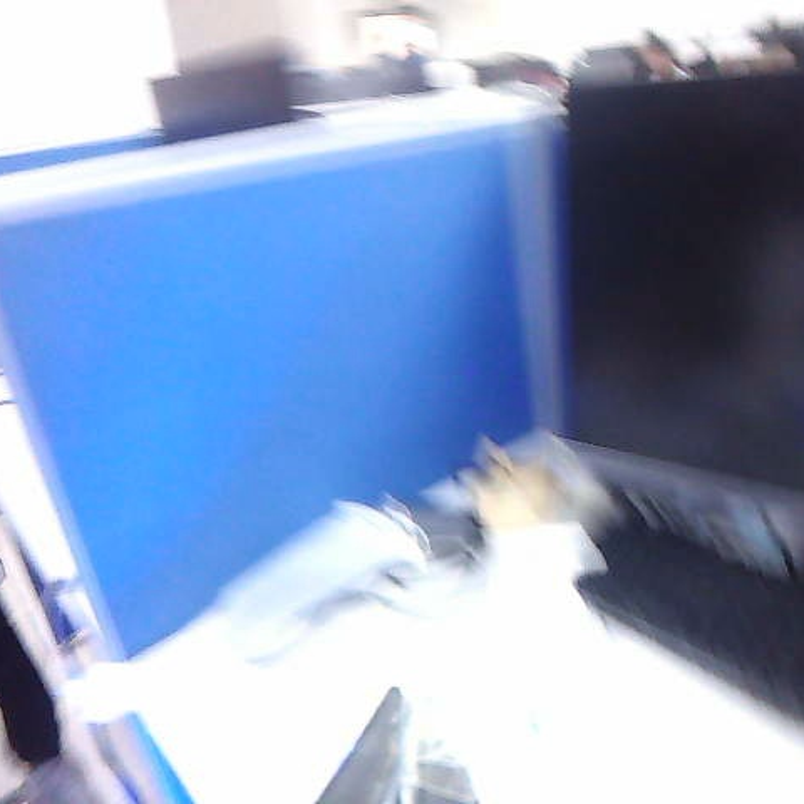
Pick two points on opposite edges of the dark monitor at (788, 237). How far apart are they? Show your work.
True size ≈ 29.4 cm
Edges: (788, 76), (788, 488)
Size in the image = 488 - 76 = 412 px
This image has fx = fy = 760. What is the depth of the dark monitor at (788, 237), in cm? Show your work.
Distance = focal length · true size / size in the image = 760 · 29.4 / 412 = 54.2 cm
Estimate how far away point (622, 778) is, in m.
0.551
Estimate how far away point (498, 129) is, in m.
0.883
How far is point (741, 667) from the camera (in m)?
0.587
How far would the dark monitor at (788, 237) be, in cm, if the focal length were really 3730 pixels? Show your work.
Distance = focal length · true size / size in the image = 3730 · 29.4 / 412 = 266.2 cm
